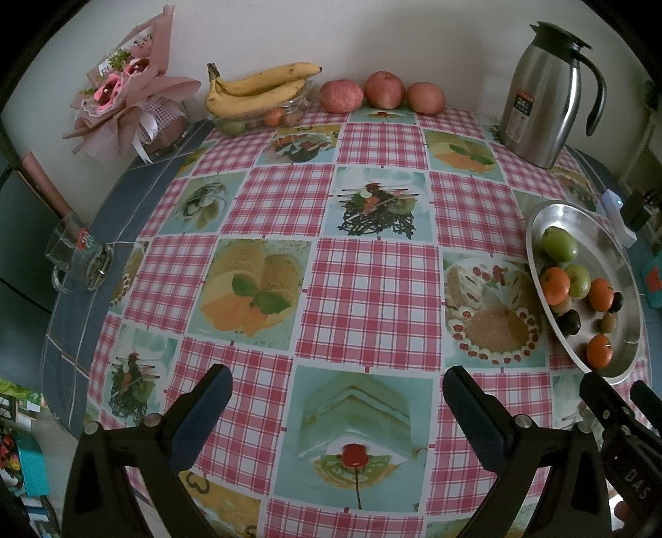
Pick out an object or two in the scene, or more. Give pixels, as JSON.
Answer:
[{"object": "glass mug", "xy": [74, 256]}, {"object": "pink bouquet", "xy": [124, 103]}]

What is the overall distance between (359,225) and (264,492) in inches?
10.57

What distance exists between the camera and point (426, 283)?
22.5cm

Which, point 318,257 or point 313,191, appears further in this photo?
point 313,191

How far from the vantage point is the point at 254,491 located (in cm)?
15.3

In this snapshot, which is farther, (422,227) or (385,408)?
(422,227)

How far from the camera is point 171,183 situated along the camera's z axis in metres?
0.346

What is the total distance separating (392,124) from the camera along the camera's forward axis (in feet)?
1.127

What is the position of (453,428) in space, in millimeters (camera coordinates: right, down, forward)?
(94, 109, 166)

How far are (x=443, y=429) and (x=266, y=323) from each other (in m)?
0.177

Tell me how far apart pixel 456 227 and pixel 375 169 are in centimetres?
12.8

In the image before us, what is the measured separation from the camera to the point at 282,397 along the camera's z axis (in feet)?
0.629

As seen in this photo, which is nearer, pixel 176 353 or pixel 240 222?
pixel 176 353

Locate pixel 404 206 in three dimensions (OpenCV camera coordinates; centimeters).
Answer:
(7.6, -9.5, 26.6)

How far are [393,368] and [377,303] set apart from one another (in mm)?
58

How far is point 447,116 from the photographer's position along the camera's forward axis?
0.361 m

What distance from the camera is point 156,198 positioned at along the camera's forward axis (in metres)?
0.336

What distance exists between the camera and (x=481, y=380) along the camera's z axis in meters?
0.181
